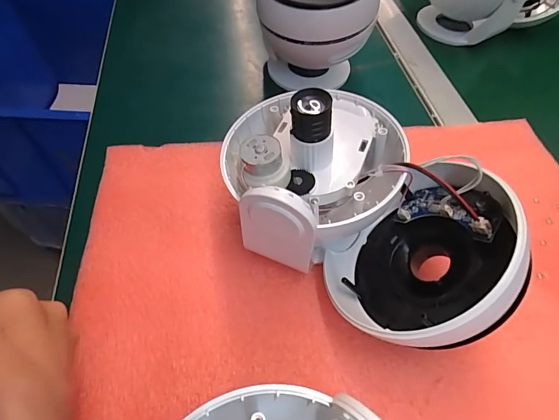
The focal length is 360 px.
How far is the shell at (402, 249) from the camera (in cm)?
22.0
